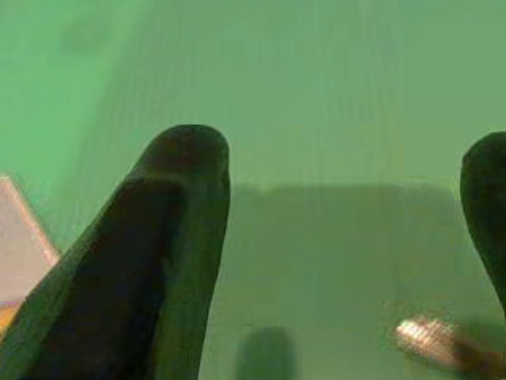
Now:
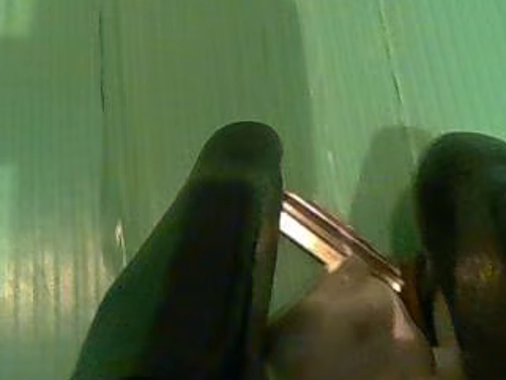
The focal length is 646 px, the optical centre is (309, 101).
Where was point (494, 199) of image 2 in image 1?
on the gripper
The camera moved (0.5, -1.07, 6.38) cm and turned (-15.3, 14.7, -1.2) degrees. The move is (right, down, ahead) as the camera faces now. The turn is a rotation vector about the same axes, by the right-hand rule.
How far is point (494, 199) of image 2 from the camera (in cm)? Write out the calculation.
In image 1: it moves with the camera, so can't triangulate
Depth ≈ 8.0 cm
